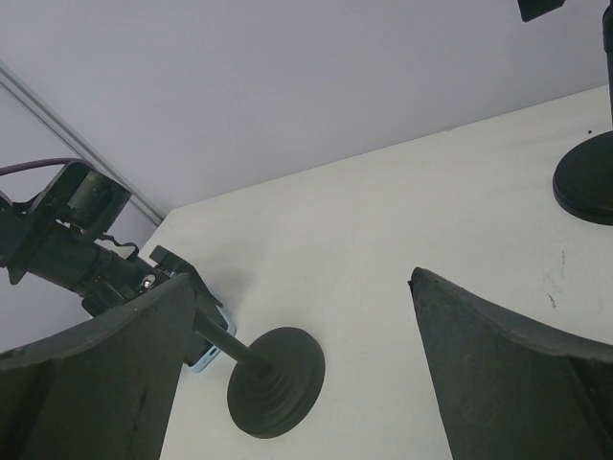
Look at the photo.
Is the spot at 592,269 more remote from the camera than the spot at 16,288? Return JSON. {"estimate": false}
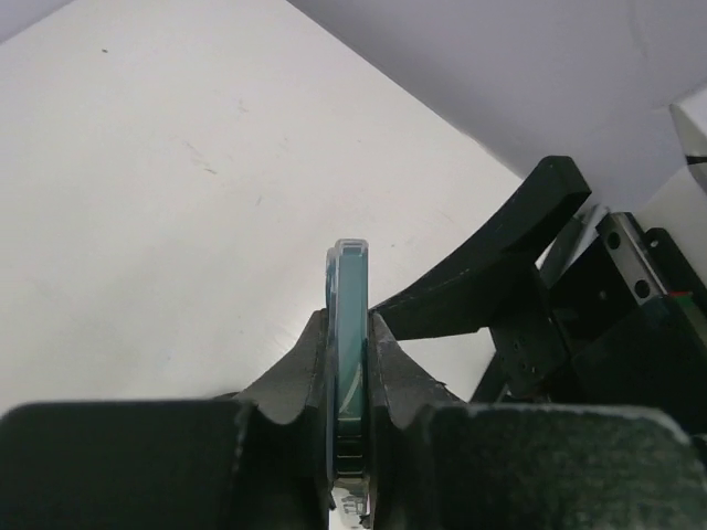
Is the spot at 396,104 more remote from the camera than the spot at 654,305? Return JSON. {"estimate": true}
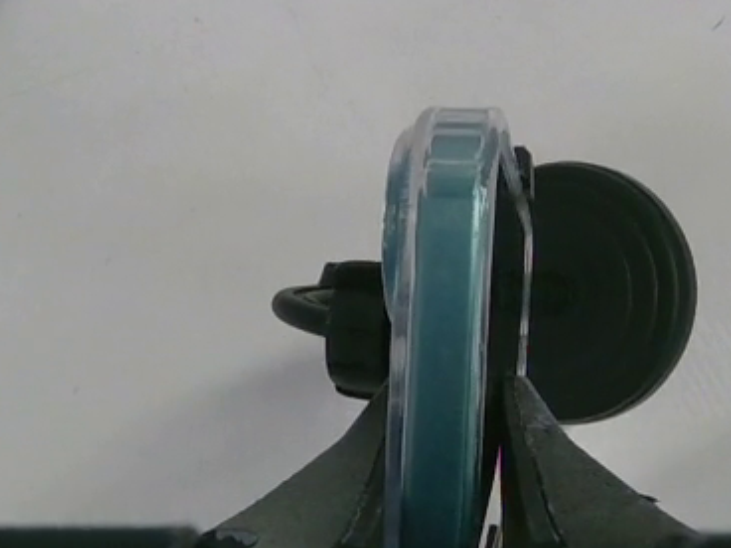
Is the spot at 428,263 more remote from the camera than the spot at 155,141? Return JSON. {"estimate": false}
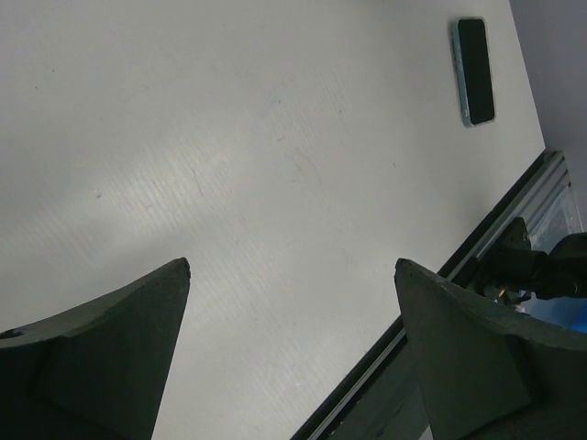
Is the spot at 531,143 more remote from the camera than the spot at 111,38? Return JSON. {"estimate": true}
